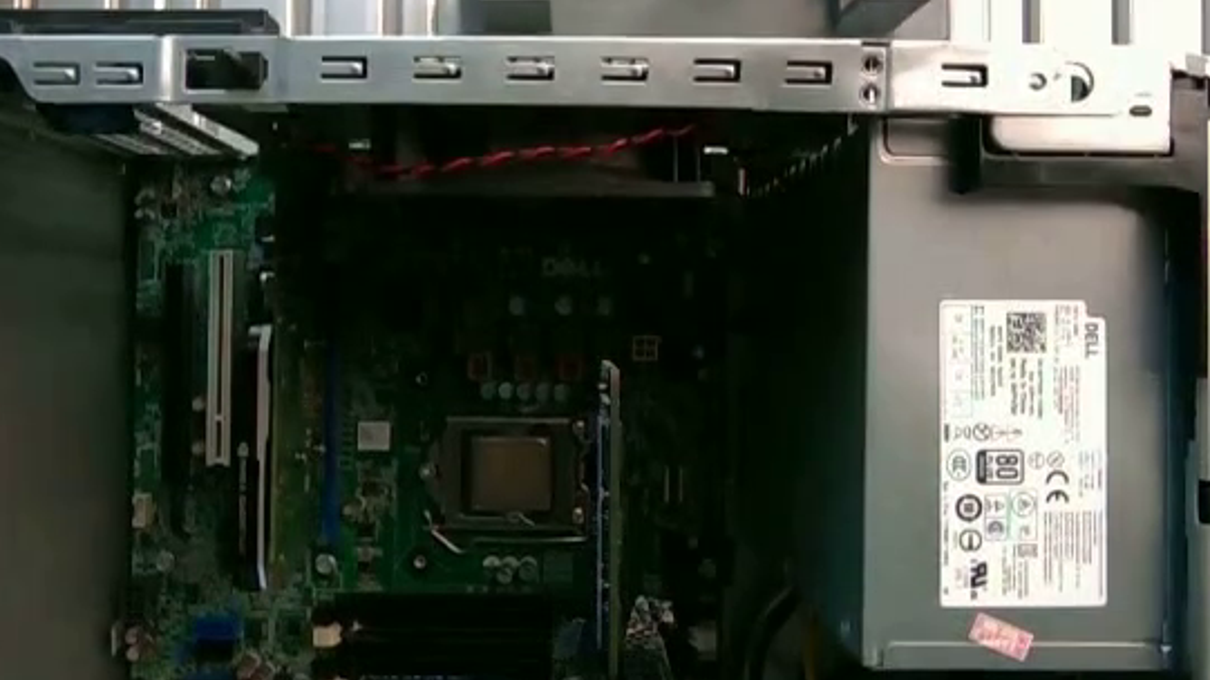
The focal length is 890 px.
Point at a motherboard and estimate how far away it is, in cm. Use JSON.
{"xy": [428, 421], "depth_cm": 36.4}
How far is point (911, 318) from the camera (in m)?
0.223
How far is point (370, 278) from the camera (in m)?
0.364
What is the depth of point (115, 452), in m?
0.356
